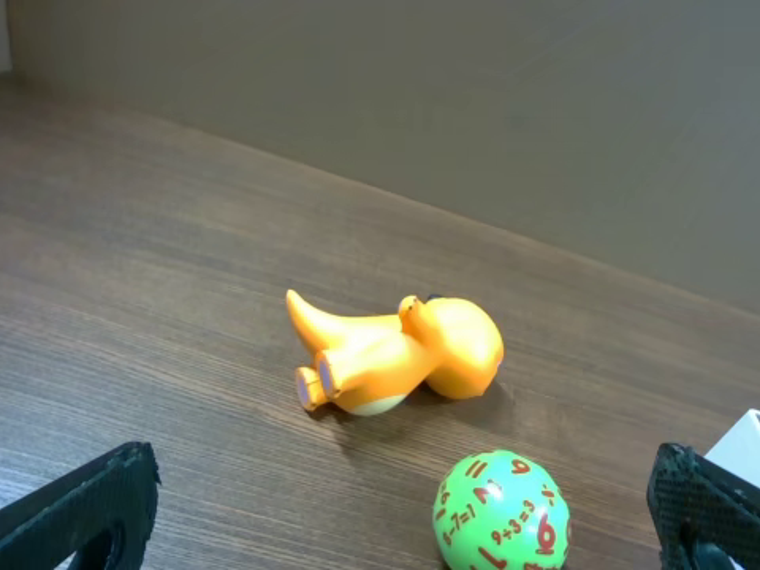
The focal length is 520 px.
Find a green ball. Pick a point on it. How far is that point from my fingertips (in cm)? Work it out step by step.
Where the fingertips would meet: at (402, 468), depth ≈ 9.5 cm
Green ball: at (502, 515), depth ≈ 22.5 cm
Ahead = object depth − fingertip depth = 22.5 − 9.5 = 13.0 cm
Right of the fingertips ≈ 4.3 cm
Down from the fingertips ≈ 6.7 cm
Distance = √(ahead² + right² + down²) = √(13.0² + 4.3² + 6.7²) = 15.2 cm
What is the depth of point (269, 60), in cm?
57.5
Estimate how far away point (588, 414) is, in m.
0.393
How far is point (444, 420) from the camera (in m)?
0.344
